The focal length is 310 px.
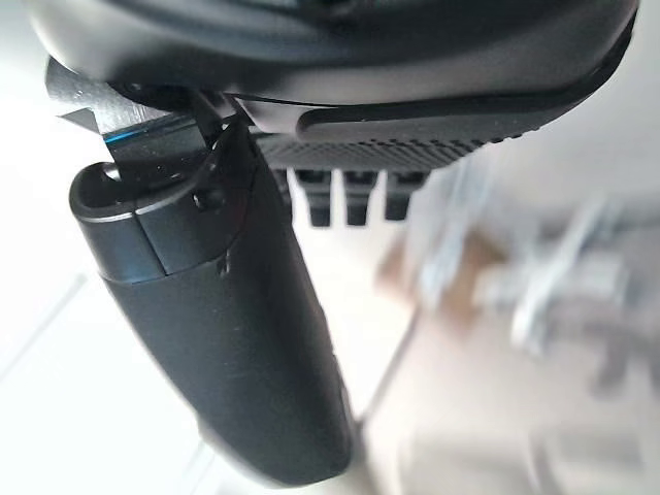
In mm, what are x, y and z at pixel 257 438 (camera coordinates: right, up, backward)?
(-18, -45, -77)

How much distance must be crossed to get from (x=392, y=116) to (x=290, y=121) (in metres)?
0.02

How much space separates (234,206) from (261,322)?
25 millimetres

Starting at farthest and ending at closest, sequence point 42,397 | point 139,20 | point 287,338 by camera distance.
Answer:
point 42,397
point 287,338
point 139,20

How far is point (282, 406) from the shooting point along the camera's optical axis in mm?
76

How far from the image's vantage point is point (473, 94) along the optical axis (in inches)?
2.21

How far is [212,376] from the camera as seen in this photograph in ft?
0.22

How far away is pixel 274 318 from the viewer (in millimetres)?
68

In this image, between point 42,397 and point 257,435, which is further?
point 42,397

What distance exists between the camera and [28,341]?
32.41 inches

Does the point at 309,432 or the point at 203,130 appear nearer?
the point at 203,130

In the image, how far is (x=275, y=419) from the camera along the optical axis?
3.02 inches

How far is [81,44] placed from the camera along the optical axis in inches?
1.65

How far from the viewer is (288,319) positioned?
2.77 inches

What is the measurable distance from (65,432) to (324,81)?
3.924ft

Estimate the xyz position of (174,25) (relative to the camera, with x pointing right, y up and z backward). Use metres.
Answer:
(-0.020, 0.031, -0.041)

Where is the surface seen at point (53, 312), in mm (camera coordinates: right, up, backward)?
(-748, -147, -841)

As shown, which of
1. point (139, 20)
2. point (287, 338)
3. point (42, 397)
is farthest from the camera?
point (42, 397)

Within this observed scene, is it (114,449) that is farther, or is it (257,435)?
(114,449)

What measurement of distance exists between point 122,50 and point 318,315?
0.207 feet

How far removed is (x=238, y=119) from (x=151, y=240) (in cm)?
2.8

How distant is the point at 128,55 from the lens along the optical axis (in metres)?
0.04

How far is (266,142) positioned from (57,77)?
1.59 inches
